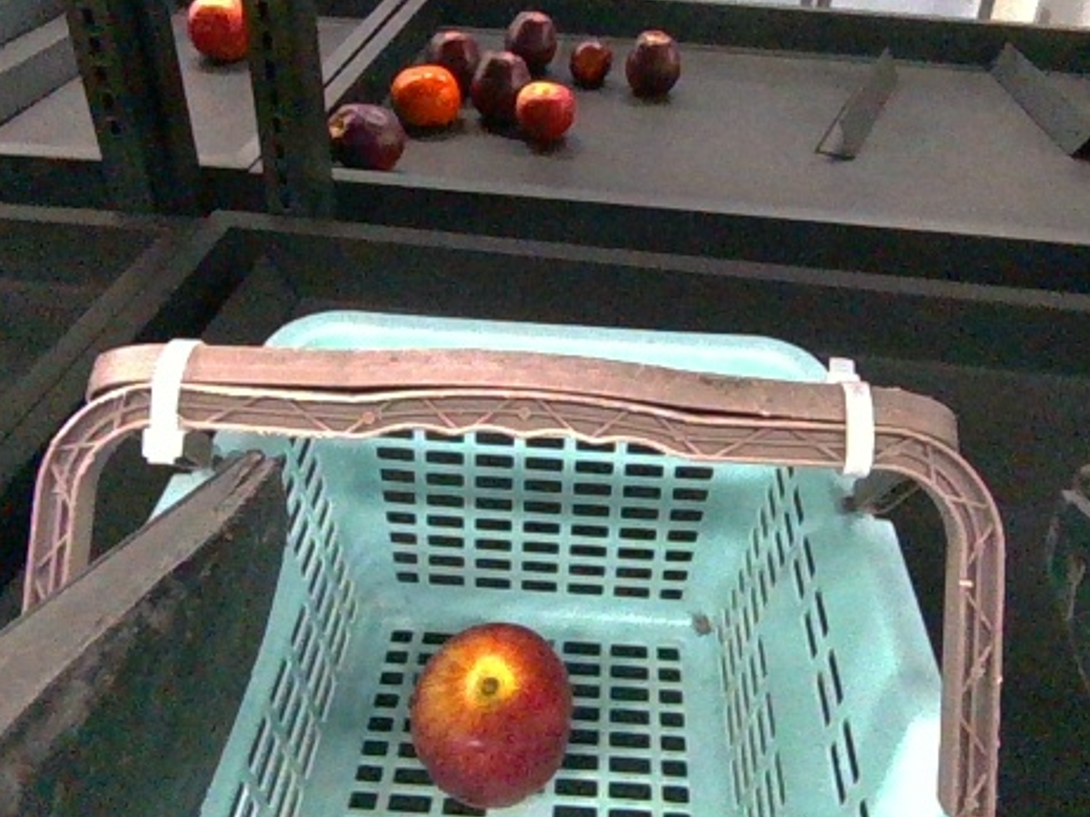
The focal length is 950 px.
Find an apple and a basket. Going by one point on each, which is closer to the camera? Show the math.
Apple: pixel (494, 713), depth ≈ 42.8 cm
Basket: pixel (868, 659), depth ≈ 33.4 cm
Compare the depths: 33.4 < 42.8
Answer: basket
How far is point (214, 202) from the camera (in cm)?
91.5
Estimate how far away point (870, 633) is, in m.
0.34
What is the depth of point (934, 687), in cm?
30.3
